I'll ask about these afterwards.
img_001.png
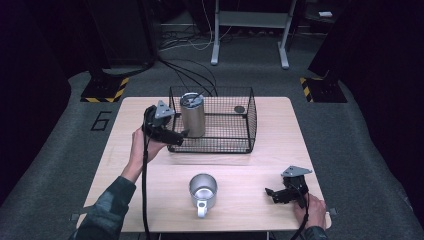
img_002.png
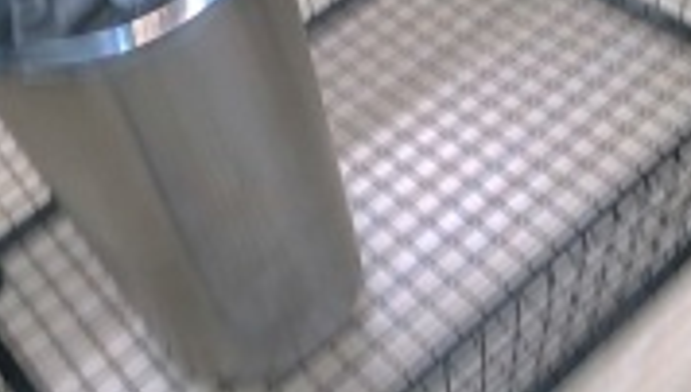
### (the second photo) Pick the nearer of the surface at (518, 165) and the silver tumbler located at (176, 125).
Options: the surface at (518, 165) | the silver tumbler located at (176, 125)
the silver tumbler located at (176, 125)

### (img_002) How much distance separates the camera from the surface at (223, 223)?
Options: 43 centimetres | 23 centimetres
23 centimetres

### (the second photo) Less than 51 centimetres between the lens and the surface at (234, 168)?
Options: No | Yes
Yes

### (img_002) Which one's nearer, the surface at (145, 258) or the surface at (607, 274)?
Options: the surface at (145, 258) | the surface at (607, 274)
the surface at (145, 258)

